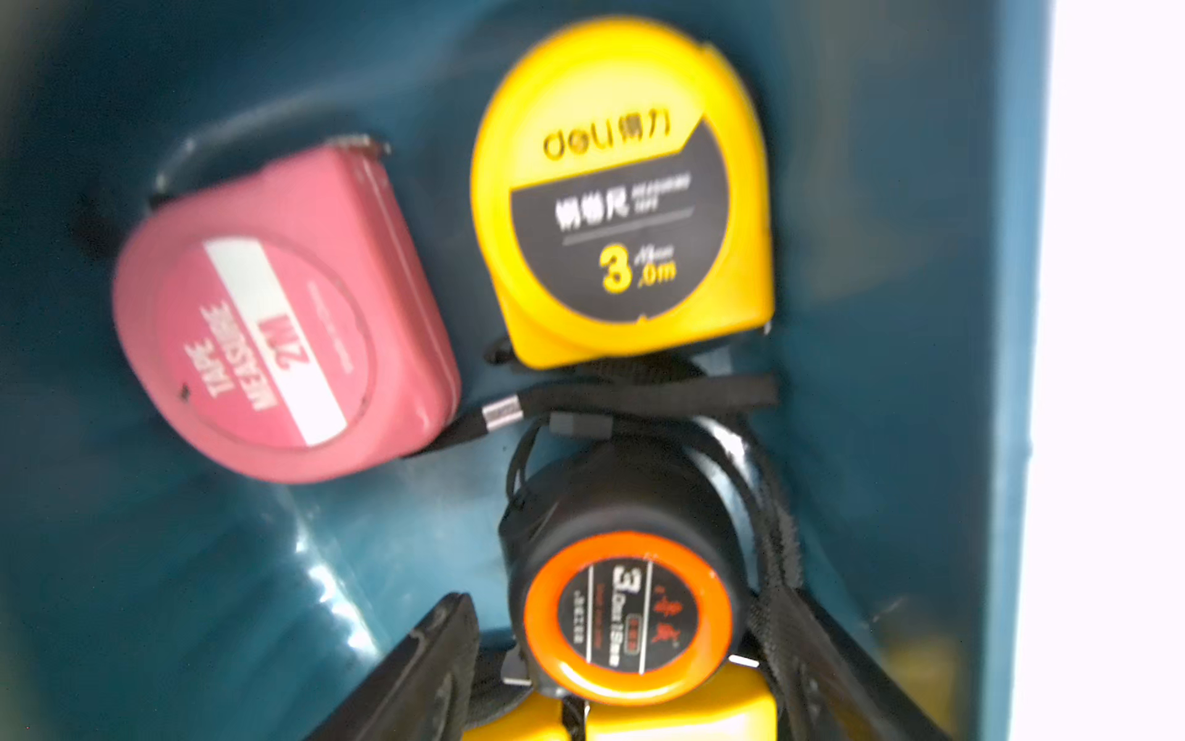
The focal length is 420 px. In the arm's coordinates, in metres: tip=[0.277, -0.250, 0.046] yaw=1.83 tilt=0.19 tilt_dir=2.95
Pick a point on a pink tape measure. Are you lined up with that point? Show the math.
Pink tape measure: pixel (283, 321)
Going straight down, the gripper lands at: (609, 606)
Gap right in the image ≈ -0.060 m
Gap up in the image ≈ 0.062 m
Image right, in the arm's axes = (cos(yaw), sin(yaw)) = (cos(1.83), sin(1.83)) = (-0.256, 0.967)
Image up, in the arm's axes = (-sin(yaw), cos(yaw)) = (-0.967, -0.256)
Move = gap right × image right + gap up × image up = -0.060 × (-0.256, 0.967) + 0.062 × (-0.967, -0.256) = (-0.045, -0.074) m
Target = tip + move = (0.277, -0.250) + (-0.045, -0.074) = (0.232, -0.324) m
Distance to move = √((-0.045)² + (-0.074)²) = 0.087 m
Lined up (within 0.02 m)? 0.087 ≥ 0.02, so no
